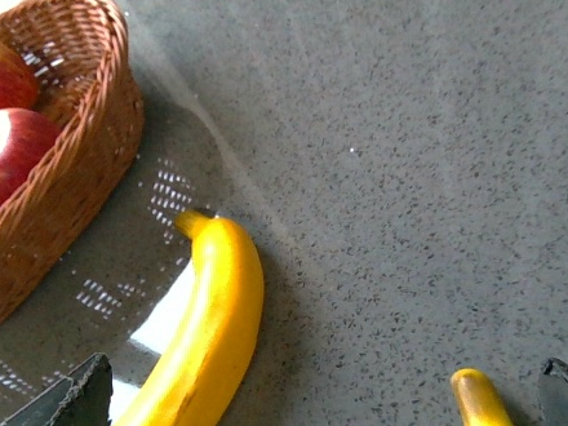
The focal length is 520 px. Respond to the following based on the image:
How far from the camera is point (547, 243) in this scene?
249 mm

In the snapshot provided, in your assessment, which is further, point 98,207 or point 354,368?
point 98,207

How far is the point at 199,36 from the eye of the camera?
0.443 meters

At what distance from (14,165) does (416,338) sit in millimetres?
254

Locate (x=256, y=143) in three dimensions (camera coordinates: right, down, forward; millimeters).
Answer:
(-19, -46, 356)

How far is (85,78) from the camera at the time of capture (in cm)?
44.4

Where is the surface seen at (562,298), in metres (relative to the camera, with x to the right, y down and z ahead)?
(0.128, 0.040, 0.234)

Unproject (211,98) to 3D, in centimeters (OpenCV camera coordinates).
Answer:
(-5.5, -8.6, 39.7)

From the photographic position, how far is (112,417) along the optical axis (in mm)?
285

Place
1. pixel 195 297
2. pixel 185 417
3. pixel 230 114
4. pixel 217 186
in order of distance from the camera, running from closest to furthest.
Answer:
pixel 185 417, pixel 195 297, pixel 217 186, pixel 230 114

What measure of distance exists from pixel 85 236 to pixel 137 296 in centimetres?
7.4

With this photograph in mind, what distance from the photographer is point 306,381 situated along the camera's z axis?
10.09 inches

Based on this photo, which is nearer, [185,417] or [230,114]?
[185,417]

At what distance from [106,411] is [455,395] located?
0.180 metres

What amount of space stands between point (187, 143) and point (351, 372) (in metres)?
0.210

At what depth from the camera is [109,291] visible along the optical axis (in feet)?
1.099

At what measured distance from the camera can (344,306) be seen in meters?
0.271

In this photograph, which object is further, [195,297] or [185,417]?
[195,297]

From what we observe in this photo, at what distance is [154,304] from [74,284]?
0.071 metres

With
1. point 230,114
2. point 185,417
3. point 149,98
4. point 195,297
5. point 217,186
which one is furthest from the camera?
point 149,98

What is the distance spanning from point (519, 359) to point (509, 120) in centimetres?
13.7

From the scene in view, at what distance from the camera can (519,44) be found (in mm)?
319

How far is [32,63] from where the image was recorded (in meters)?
0.451
